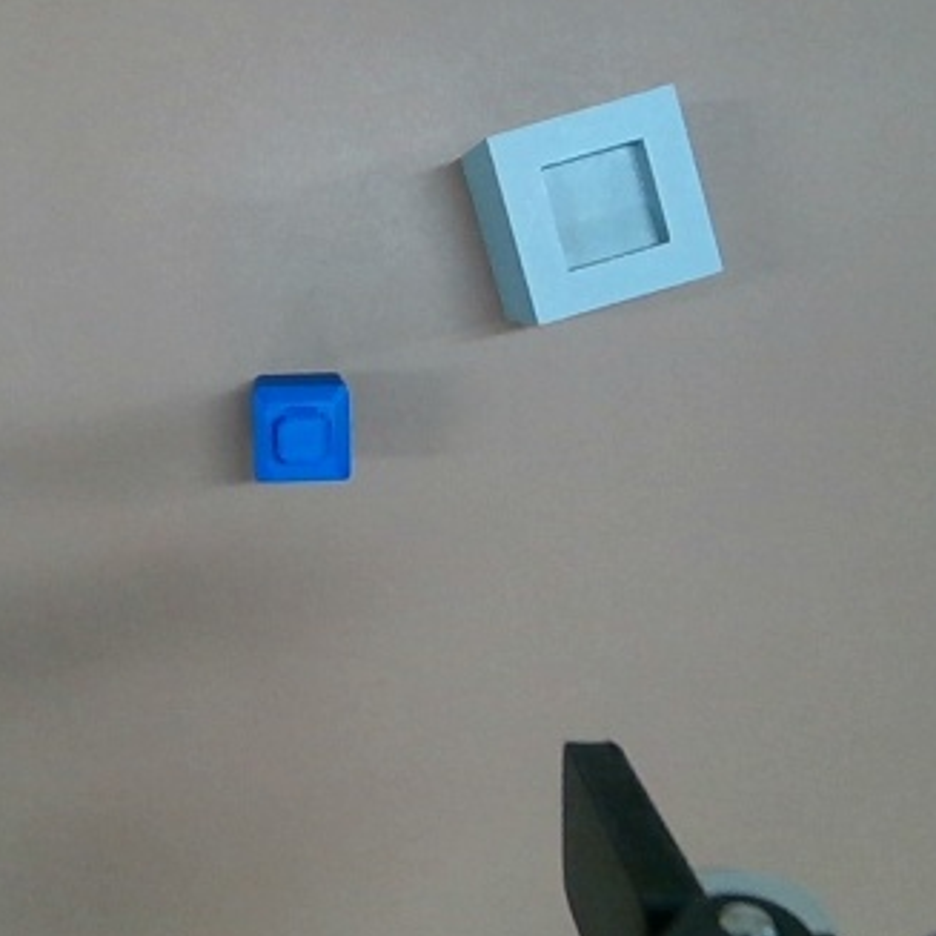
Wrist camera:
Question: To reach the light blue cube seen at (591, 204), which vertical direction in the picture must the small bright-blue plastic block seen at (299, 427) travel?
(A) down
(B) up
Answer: (B) up

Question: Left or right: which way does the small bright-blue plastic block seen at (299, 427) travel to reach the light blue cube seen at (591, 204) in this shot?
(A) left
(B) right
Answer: (B) right

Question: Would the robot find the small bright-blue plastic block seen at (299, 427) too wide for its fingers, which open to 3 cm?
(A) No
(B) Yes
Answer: (B) Yes

